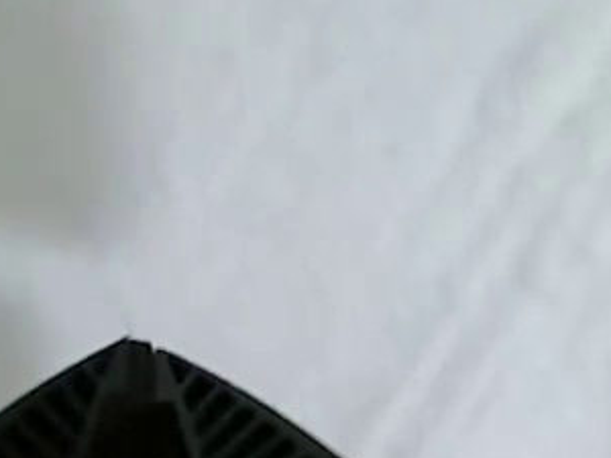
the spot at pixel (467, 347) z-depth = 14.7 cm
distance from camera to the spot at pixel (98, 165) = 13.3 cm
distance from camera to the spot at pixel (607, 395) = 15.2 cm
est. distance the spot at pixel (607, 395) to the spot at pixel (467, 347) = 2.4 cm
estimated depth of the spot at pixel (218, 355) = 14.4 cm
